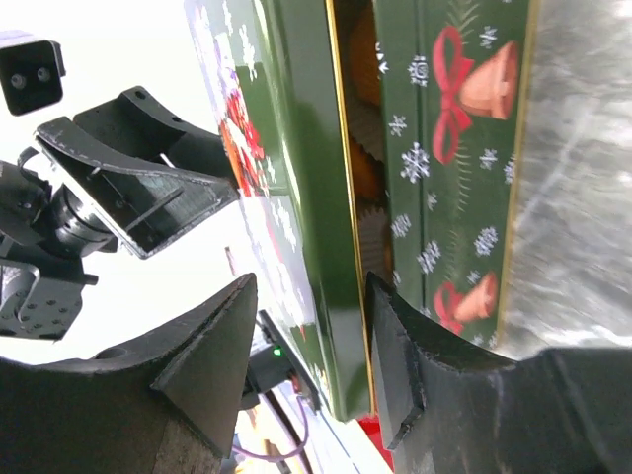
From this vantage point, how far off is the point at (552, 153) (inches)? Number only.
4.7
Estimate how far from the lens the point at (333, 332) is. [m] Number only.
0.129
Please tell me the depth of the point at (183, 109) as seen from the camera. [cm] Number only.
65.6
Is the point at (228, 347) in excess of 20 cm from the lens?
no
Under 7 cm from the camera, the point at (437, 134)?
no
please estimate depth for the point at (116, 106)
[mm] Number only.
279
